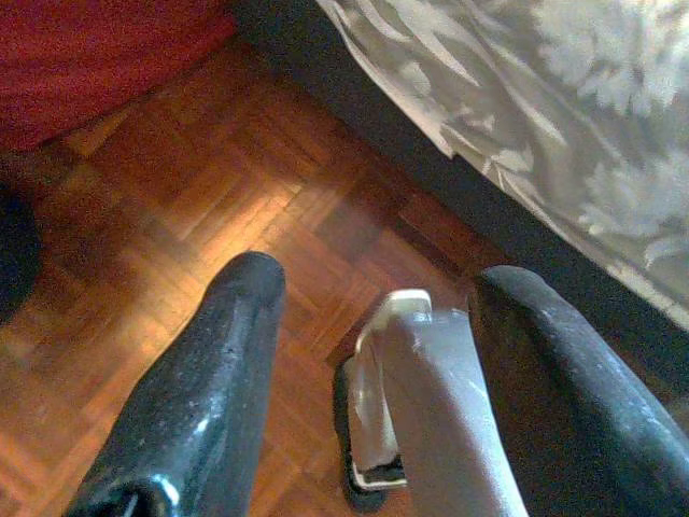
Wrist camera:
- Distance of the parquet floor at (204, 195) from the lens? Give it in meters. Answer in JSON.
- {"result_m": 0.605}
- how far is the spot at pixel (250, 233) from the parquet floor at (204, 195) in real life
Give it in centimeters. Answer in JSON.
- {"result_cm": 8.3}
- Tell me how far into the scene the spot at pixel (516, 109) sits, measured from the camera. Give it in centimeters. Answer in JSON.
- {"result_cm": 33.7}
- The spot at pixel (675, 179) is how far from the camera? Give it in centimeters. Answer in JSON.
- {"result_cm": 29.3}
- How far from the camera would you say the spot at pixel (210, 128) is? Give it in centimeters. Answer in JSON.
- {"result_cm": 61.3}
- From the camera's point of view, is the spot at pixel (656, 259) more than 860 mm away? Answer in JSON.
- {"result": false}
